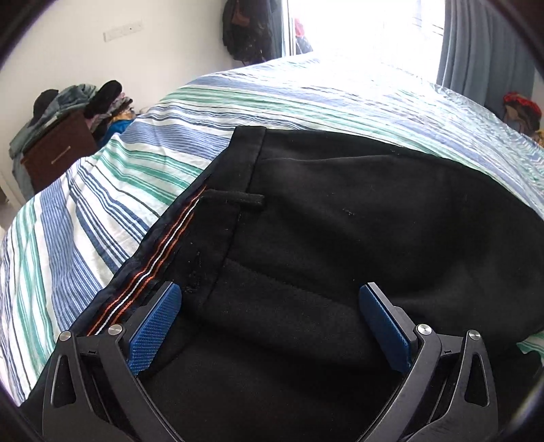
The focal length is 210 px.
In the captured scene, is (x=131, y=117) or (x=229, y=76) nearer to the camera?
(x=229, y=76)

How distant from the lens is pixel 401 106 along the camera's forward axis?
0.320 m

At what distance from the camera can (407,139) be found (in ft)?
0.704

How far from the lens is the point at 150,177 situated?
0.186m

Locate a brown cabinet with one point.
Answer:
[57,153]

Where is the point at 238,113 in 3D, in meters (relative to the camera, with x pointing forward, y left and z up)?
(0.270, 0.045, 0.162)

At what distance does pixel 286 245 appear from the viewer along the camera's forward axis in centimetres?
12.4

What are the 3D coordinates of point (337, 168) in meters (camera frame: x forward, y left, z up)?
(0.165, -0.057, 0.048)

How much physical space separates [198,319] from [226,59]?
95.09 inches

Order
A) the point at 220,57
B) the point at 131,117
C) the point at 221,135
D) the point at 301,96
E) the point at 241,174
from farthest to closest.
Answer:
the point at 220,57
the point at 131,117
the point at 301,96
the point at 221,135
the point at 241,174

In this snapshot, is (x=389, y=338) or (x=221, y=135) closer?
(x=389, y=338)

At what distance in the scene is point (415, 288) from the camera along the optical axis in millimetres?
101

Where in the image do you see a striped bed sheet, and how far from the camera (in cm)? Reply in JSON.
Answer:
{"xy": [101, 203], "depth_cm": 16.1}

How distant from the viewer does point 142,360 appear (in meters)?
0.058

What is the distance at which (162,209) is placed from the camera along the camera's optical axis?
0.153 meters

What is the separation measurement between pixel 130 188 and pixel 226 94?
0.834ft

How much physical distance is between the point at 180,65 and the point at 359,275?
2.014m

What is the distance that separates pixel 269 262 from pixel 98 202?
18.7cm

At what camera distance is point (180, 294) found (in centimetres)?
10.2
